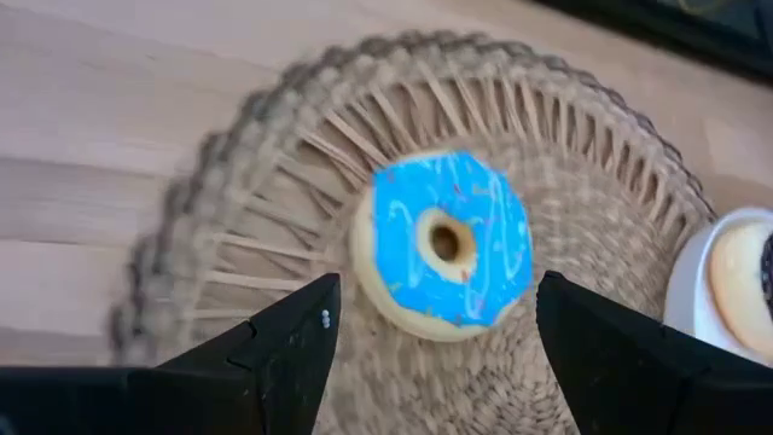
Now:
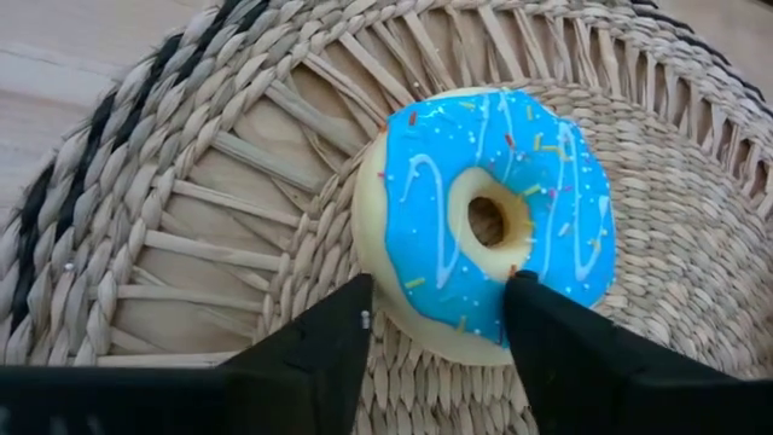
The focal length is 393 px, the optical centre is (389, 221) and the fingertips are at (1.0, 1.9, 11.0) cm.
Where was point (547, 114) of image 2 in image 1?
[481, 167]
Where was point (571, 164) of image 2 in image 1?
[499, 203]
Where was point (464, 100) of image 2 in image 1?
[424, 163]
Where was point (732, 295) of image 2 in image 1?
[630, 279]
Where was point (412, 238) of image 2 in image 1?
[393, 257]
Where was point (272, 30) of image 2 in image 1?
[279, 118]
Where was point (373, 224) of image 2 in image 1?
[366, 249]
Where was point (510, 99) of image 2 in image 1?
[455, 159]
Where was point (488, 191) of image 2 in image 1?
[445, 223]
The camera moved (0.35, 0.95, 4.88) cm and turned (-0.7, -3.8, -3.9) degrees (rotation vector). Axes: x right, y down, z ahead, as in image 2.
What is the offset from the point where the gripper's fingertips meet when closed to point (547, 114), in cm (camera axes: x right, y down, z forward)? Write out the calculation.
Same point in image 1: (481, 167)
Lens distortion: small
Corrected for the turn = (481, 167) rotated by (0.7, 3.8, 3.9) degrees = (513, 168)
Parallax in y = 168 - 114 = 54 px
Pixels from centre = 168 - 221 = -53 px
Depth = (focal length * move down - pixels from centre * move ahead) / parallax = (393 * 0.95 - (-53) * 4.88) / 54 = (373.35 - (-258.64)) / 54 = 631.99 / 54 = 11.7 cm
Right of the camera = (x - centre x) * depth / focal length = (547 - 389) * 11.7 / 393 = 4.7 cm
Down from the camera = (y - centre y) * depth / focal length = (114 - 221) * 11.7 / 393 = -3.2 cm
Offset = (right, down, depth) - fingertips = (4.7, -3.2, 11.7) - (1.0, 1.9, 11.0) = (3.7, -5.1, 0.7) cm
Between the fingers? no
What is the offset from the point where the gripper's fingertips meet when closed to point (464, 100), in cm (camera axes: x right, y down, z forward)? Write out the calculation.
Same point in image 1: (424, 163)
Lens distortion: small
Corrected for the turn = (424, 163) rotated by (0.7, 3.8, 3.9) degrees = (455, 161)
Parallax in y = 161 - 100 = 61 px
Pixels from centre = 161 - 221 = -60 px
Depth = (focal length * move down - pixels from centre * move ahead) / parallax = (393 * 0.95 - (-60) * 4.88) / 61 = (373.35 - (-292.8)) / 61 = 666.15 / 61 = 10.9 cm
Right of the camera = (x - centre x) * depth / focal length = (464 - 389) * 10.9 / 393 = 2.1 cm
Down from the camera = (y - centre y) * depth / focal length = (100 - 221) * 10.9 / 393 = -3.4 cm
Offset = (right, down, depth) - fingertips = (2.1, -3.4, 10.9) - (1.0, 1.9, 11.0) = (1.1, -5.3, -0.1) cm
Between the fingers? no
